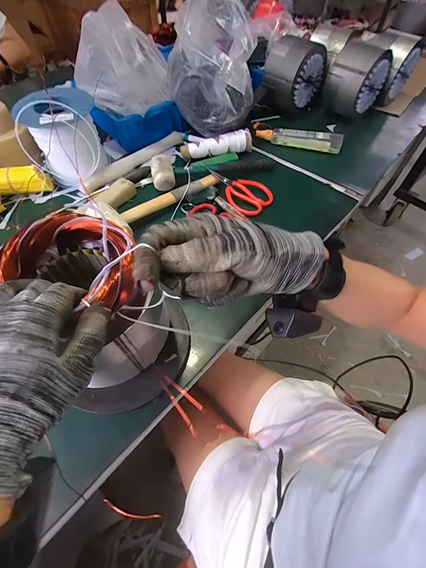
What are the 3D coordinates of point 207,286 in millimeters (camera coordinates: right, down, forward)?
(-3, 2, 185)

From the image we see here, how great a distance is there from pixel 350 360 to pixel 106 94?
1203mm

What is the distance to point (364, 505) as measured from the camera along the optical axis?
0.676ft

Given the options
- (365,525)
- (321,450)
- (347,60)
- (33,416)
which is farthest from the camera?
(347,60)

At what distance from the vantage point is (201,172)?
0.598 metres

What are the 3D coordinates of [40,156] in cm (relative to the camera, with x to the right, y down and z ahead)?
(-36.4, -26.9, 56.7)

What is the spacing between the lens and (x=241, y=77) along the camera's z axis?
57.8 cm

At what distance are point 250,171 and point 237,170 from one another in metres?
0.033

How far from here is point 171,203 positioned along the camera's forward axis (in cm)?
54.5

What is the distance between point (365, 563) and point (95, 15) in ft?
2.868

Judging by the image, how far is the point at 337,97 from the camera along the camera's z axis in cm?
72.1

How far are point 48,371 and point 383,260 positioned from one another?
172.1 cm

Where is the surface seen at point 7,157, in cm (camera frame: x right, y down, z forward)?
(-44.5, -27.2, 58.4)

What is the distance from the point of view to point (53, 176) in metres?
0.598

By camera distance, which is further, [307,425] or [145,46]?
[145,46]

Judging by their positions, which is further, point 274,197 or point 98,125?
point 98,125

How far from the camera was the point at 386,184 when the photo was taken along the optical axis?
134.7 centimetres

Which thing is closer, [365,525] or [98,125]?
[365,525]

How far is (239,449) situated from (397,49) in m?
1.045

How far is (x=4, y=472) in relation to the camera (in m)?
0.143

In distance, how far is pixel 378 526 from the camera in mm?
182

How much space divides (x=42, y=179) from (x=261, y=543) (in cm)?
76.2

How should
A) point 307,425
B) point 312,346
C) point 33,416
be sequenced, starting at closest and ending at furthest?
point 33,416 → point 307,425 → point 312,346
